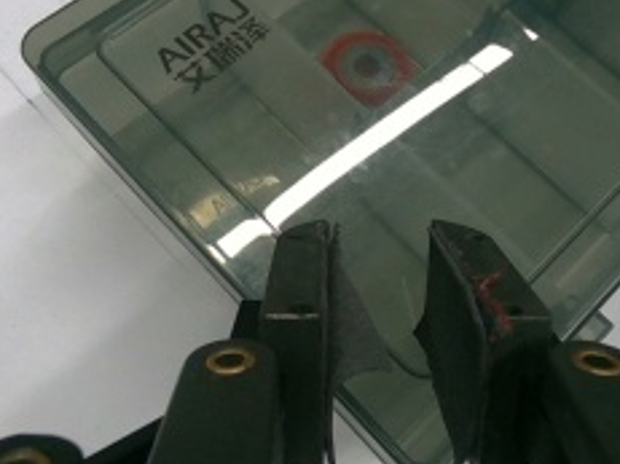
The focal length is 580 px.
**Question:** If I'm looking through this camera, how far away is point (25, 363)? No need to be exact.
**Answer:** about 16 centimeters

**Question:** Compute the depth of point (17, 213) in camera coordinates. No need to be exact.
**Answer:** about 18 centimeters

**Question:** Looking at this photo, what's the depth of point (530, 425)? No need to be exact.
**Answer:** about 8 centimeters

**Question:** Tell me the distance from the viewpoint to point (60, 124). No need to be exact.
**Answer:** about 21 centimeters

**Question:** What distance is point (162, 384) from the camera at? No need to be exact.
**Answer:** about 17 centimeters

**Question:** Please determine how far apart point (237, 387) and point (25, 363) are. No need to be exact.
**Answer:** about 11 centimeters

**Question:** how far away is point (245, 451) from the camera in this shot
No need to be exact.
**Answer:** about 6 centimeters

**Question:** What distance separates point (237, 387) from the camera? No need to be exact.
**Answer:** about 7 centimeters

